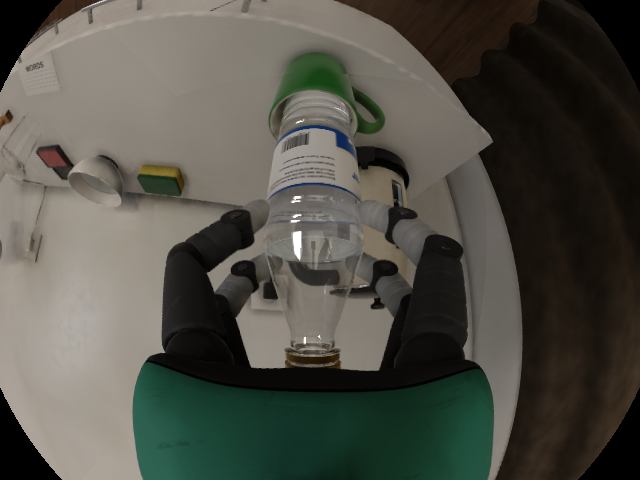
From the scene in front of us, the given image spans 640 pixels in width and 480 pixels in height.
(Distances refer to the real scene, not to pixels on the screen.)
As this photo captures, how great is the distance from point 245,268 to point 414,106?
28.1 centimetres

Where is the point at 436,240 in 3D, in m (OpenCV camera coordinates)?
(0.049, 0.000, 0.079)

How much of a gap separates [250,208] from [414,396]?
0.355 ft

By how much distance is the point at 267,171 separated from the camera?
37.3 centimetres

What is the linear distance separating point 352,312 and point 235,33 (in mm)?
590

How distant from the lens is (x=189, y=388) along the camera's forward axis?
0.026 meters

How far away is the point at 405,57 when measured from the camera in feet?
0.877

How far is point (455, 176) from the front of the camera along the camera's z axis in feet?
2.901

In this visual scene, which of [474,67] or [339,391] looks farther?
[474,67]

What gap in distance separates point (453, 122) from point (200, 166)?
1.438 feet

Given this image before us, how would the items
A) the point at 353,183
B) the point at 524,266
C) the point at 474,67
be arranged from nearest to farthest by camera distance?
the point at 353,183 < the point at 524,266 < the point at 474,67

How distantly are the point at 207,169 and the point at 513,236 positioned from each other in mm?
932

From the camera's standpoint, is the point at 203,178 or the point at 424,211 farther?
the point at 424,211

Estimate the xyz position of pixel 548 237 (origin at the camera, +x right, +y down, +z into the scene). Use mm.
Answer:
(711, -8, 384)

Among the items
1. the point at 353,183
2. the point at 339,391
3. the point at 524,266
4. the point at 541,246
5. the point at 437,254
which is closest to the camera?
the point at 339,391

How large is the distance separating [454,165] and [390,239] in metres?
0.342

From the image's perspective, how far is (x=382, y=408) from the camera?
0.025 m

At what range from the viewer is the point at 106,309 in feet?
0.970

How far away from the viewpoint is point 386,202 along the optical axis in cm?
29.6

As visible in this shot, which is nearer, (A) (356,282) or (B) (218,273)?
(A) (356,282)

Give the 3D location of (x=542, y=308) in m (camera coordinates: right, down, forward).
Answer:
(0.675, 0.208, 0.363)

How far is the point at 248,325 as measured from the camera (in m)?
0.427

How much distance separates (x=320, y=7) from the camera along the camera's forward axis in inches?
10.45
